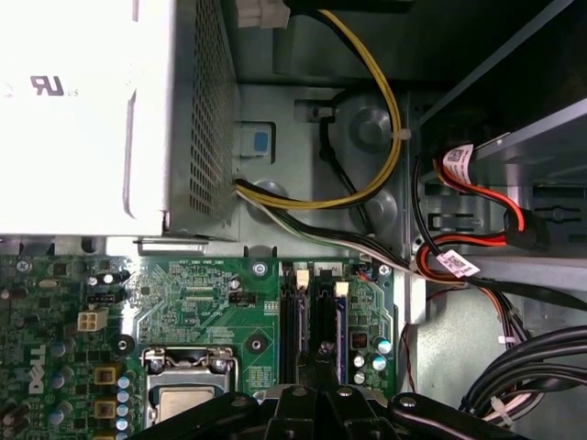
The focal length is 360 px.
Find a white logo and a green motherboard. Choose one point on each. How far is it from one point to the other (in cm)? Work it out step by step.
White logo: at (38, 371), depth ≈ 20.1 cm
Green motherboard: at (94, 329), depth ≈ 19.2 cm
Offset in the image plane ≈ 4.5 cm
Depth offset = 20.1 - 19.2 = 0.9 cm
Total distance = √(offset in the image plane² + depth offset²) = √(4.5² + 0.9²) = 4.6 cm
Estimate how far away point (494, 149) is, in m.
0.150
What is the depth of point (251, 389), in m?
0.207
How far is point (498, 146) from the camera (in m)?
0.148
